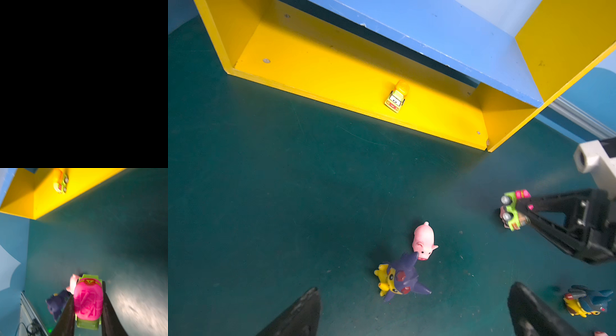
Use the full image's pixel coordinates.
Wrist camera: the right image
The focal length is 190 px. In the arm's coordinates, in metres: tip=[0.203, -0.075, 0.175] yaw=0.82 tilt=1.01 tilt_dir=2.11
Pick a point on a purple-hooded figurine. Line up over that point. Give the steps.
Purple-hooded figurine: pixel (400, 279)
Going straight down, the gripper lands at: (356, 295)
Gap right in the image: about 0.036 m
Gap up in the image: about 0.013 m
Image right, in the arm's axes = (cos(yaw), sin(yaw)) = (cos(0.82), sin(0.82)) = (0.682, 0.731)
Image up, in the arm's axes = (-sin(yaw), cos(yaw)) = (-0.731, 0.682)
Move = gap right * image right + gap up * image up = 0.036 * (0.682, 0.731) + 0.013 * (-0.731, 0.682) = (0.015, 0.035) m
New position = tip + move = (0.203, -0.075) + (0.015, 0.035) = (0.218, -0.040) m
Length of the move = sqrt(0.015^2 + 0.035^2) = 0.038 m
Already lined up (within 0.02 m)? 0.038 >= 0.02, so no
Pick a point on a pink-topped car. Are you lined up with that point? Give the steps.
Pink-topped car: pixel (513, 210)
Going straight down, the gripper lands at: (356, 295)
Gap right in the image: about 0.169 m
Gap up in the image: about 0.086 m
Image right, in the arm's axes = (cos(yaw), sin(yaw)) = (cos(0.82), sin(0.82)) = (0.682, 0.731)
Image up, in the arm's axes = (-sin(yaw), cos(yaw)) = (-0.731, 0.682)
Move = gap right * image right + gap up * image up = 0.169 * (0.682, 0.731) + 0.086 * (-0.731, 0.682) = (0.052, 0.182) m
New position = tip + move = (0.203, -0.075) + (0.052, 0.182) = (0.255, 0.107) m
Length of the move = sqrt(0.052^2 + 0.182^2) = 0.189 m
Lined up (within 0.02 m)? 0.189 >= 0.02, so no
